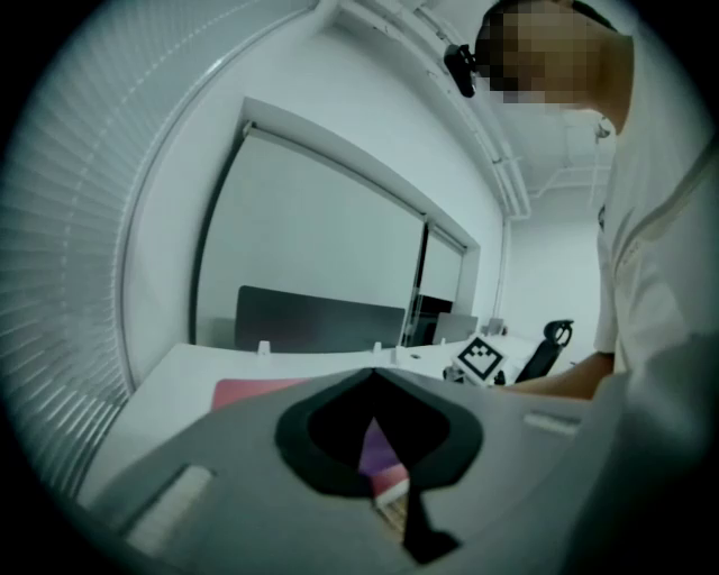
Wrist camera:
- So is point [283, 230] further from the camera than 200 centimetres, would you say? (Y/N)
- N
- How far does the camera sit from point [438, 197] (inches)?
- 47.5 inches
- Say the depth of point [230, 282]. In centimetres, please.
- 66.3 centimetres
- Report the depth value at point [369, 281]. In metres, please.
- 1.097 metres
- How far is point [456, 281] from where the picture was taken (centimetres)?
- 186.4 centimetres
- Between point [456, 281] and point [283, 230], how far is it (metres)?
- 1.855 metres
